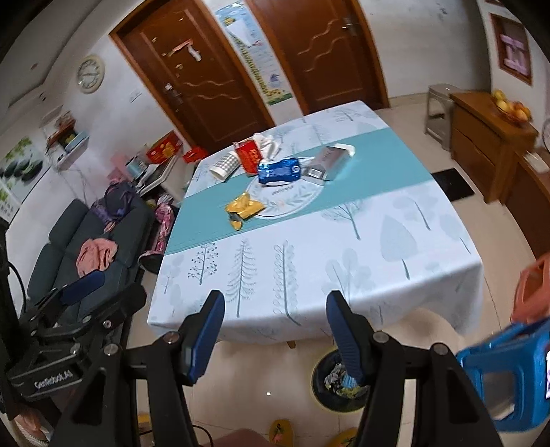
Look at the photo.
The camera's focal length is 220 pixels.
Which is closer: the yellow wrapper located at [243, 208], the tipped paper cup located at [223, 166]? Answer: I'd say the yellow wrapper.
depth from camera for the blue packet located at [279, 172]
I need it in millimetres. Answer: Looks like 483 millimeters.
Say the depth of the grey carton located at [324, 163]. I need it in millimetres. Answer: Its depth is about 446 millimeters.
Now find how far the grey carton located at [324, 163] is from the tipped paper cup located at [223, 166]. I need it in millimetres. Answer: Close to 299 millimeters.
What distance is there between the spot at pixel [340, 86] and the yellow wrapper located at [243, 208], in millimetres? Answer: Close to 2112 millimeters.
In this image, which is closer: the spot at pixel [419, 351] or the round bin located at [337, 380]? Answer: It looks like the spot at pixel [419, 351] is nearer.
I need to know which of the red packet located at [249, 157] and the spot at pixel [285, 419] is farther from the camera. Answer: The spot at pixel [285, 419].
